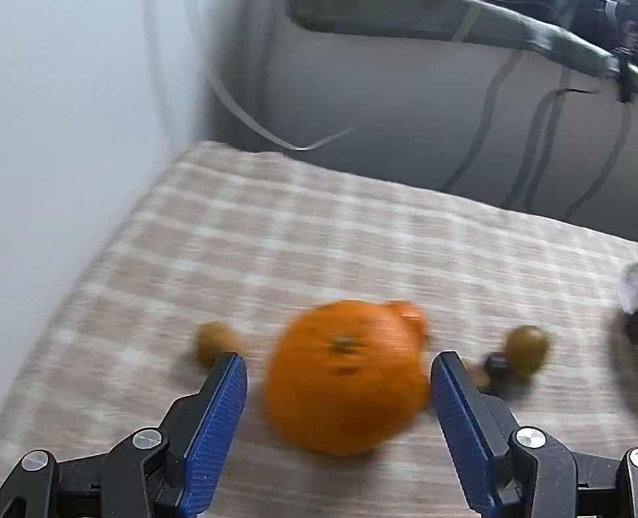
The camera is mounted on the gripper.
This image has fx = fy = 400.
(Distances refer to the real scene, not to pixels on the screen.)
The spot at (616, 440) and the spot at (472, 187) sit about 0.406 m from each other.
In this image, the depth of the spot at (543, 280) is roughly 0.307 m.
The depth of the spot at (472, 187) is 0.530 m.
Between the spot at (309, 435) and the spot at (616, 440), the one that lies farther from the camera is the spot at (616, 440).
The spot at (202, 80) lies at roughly 0.378 m from the camera.
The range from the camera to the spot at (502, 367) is 0.212 m.
